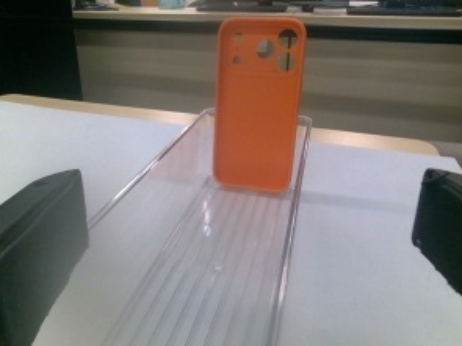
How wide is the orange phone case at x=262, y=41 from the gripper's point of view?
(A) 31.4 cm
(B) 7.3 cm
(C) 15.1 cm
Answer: (B)
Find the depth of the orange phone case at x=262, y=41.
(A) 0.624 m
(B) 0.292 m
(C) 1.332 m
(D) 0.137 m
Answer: (B)
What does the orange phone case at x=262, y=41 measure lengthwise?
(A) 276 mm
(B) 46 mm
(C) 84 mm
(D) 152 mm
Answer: (D)
